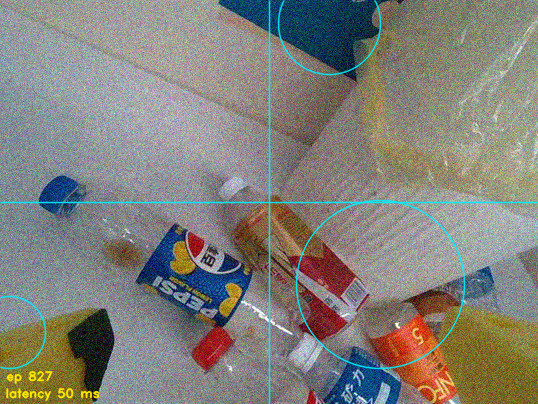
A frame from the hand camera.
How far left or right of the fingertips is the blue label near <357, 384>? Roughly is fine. right 7 centimetres
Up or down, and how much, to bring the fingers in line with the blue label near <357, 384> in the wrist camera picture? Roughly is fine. down 17 centimetres
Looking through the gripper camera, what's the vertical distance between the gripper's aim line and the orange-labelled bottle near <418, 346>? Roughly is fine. down 19 centimetres
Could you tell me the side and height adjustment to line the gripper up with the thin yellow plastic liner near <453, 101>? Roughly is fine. right 12 centimetres; up 4 centimetres
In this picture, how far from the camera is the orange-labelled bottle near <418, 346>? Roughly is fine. 32 centimetres
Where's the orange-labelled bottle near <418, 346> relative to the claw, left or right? right
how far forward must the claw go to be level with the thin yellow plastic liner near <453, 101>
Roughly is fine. 15 centimetres
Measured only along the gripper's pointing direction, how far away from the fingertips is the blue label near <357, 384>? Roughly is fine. 11 centimetres
